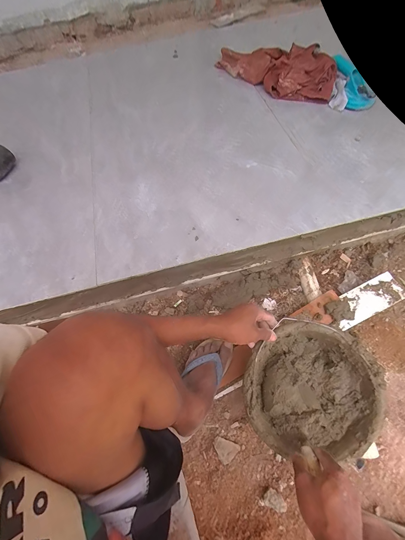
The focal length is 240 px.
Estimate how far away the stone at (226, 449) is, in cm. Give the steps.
Edges: (214, 438), (236, 455)
True size ≈ 6.4 cm
Apparent size = √((236 - 214)² + (455 - 438)²) = 28 px
Depth = focal length × true size / apparent size = 240 × 6.4 / 28 = 54.9 cm
